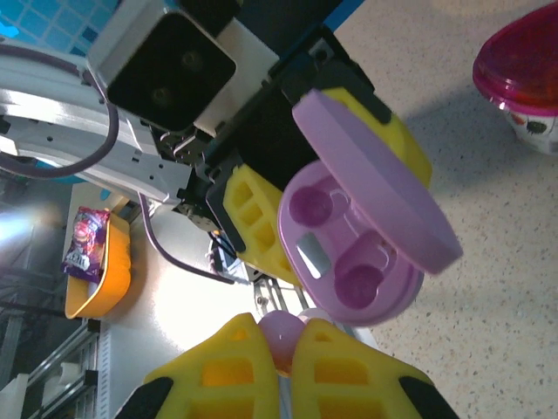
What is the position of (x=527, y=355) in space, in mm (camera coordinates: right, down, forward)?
(202, 117, 276)

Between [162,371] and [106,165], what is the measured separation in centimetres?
38.0

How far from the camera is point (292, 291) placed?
45.5 cm

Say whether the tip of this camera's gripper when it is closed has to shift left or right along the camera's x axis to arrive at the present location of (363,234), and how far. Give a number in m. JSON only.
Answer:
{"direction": "right", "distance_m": 0.025}

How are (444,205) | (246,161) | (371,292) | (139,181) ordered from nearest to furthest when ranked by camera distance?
(371,292) < (246,161) < (444,205) < (139,181)

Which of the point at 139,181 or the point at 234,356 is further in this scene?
the point at 139,181

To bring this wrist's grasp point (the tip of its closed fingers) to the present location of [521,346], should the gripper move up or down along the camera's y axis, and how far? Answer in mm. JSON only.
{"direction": "down", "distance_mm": 76}

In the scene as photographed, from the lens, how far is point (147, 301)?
67.2cm

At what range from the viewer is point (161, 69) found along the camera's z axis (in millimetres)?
121

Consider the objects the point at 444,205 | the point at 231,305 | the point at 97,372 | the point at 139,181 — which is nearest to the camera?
the point at 444,205

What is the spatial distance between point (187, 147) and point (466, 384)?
0.316 metres

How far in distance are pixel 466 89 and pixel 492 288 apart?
0.240 meters

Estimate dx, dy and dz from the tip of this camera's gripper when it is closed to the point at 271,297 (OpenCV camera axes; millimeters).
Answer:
(-13, 82, 379)

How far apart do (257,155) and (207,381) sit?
122 millimetres

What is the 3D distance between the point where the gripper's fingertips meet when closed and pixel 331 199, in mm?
52

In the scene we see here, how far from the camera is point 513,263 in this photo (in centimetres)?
30.7

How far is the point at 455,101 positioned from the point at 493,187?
0.127 m

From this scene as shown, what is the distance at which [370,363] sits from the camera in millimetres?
67

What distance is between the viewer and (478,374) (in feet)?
0.959

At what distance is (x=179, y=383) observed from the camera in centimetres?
6.1

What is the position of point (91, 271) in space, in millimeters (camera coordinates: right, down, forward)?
(-422, 130, 760)

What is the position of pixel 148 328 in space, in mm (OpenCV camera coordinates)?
(-246, 216, 634)

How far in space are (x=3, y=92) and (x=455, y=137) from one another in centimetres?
44.3

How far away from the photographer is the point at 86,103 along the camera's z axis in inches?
10.98

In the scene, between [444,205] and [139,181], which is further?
[139,181]

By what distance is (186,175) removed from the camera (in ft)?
1.411

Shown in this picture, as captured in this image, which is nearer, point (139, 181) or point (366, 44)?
point (139, 181)
